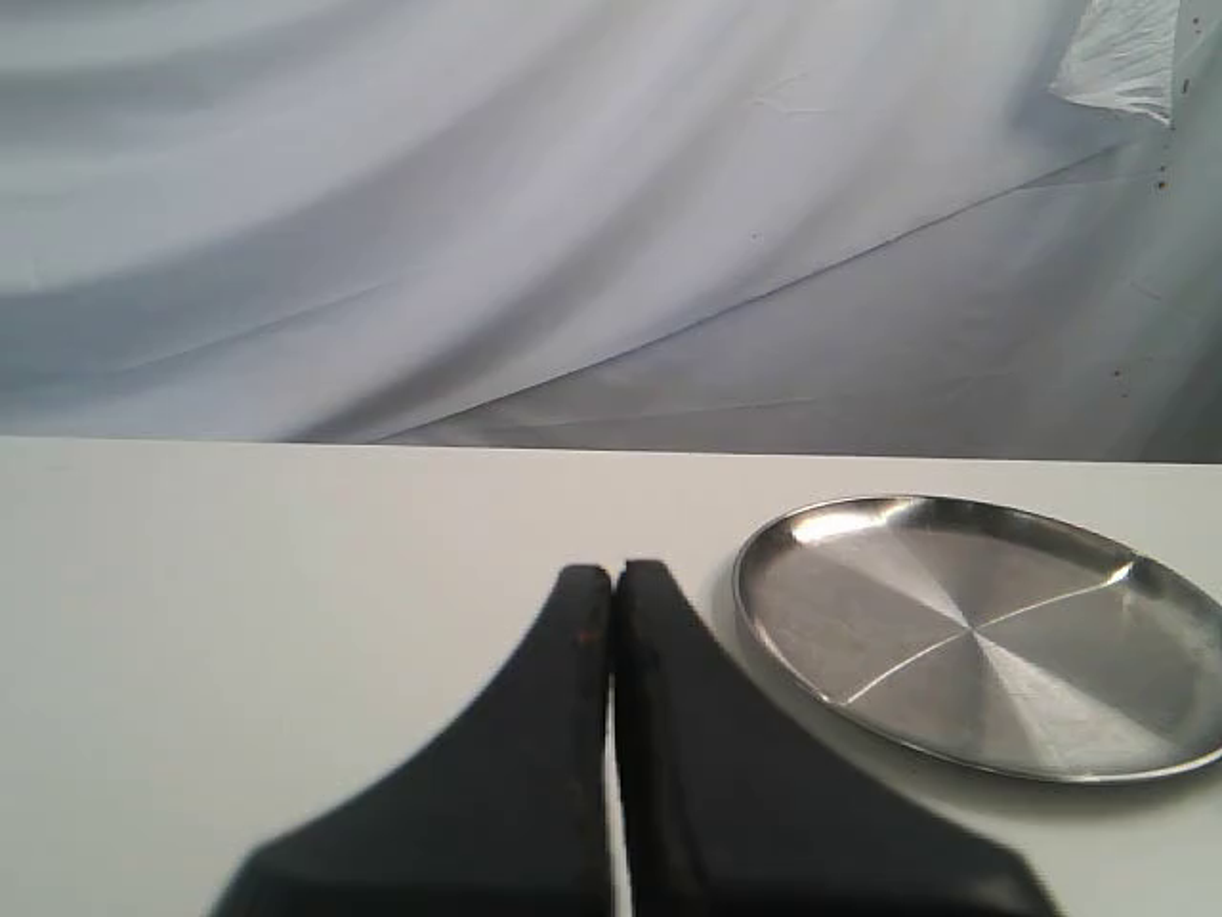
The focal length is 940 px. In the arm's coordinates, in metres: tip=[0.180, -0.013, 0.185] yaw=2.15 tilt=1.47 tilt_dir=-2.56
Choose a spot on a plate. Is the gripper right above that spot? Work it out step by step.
Plate: pixel (984, 633)
Where the gripper would land: below the image
Gap right in the image ≈ 0.191 m
Gap up in the image ≈ 0.279 m
Image right, in the arm's axes = (cos(yaw), sin(yaw)) = (cos(2.15), sin(2.15)) = (-0.547, 0.837)
Image up, in the arm's axes = (-sin(yaw), cos(yaw)) = (-0.837, -0.547)
Move = gap right · image right + gap up · image up = 0.191 · (-0.547, 0.837) + 0.279 · (-0.837, -0.547) = (-0.338, 0.007) m
Target = tip + move = (0.180, -0.013) + (-0.338, 0.007) = (-0.158, -0.006) m
Length of the move = √((-0.338)² + 0.007²) = 0.338 m
Lined up (within 0.02 m)? 0.338 ≥ 0.02, so no
